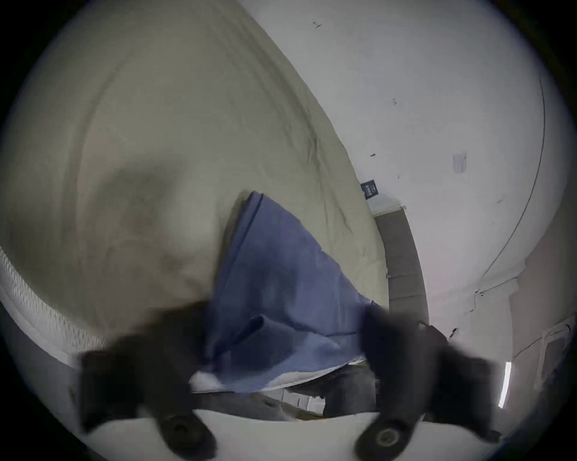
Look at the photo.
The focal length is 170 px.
<question>Tell me the distance between the camera and the spot at (380, 169).</question>
<answer>1.164 meters.</answer>
<question>I want to know how far the spot at (153, 196) is from the spot at (151, 140).</question>
<answer>0.042 meters.</answer>
<question>Tell me the distance between the camera and the spot at (428, 227).</question>
<answer>1.533 meters.</answer>
